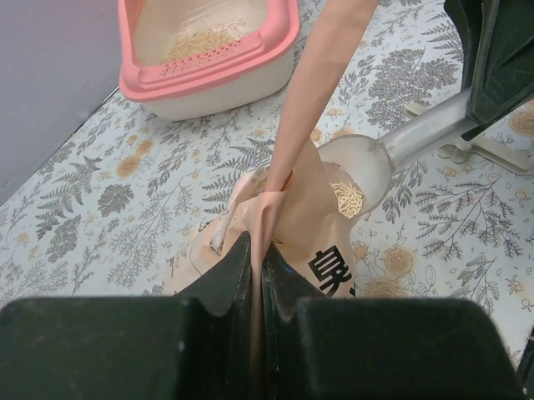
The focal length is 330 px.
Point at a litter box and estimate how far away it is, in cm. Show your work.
Position in the image: (201, 57)
Endpoints: (122, 60), (293, 60)
Size in the image = 293 − 122 = 171 px
True size ≈ 24.8 cm
Depth = focal length × true size / size in the image = 330 × 24.8 / 171 = 47.9 cm
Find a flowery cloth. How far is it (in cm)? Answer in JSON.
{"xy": [95, 225], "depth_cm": 46.7}
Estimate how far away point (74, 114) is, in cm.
62.9
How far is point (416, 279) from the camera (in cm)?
31.0
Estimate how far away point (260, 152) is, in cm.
44.8
